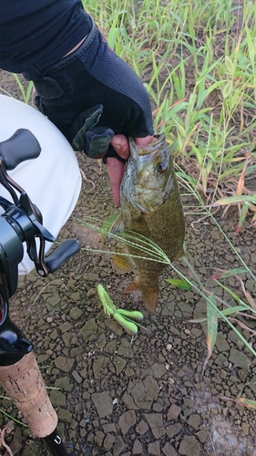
The real-world width of the black fingerless glove is close to 119 mm.
Measured from the camera, the broad green leaf at (x=210, y=327) is 648 mm away.
The distance of the broad green leaf at (x=210, y=327) from the black fingerless glove at (x=95, y=98) is about 327 mm.
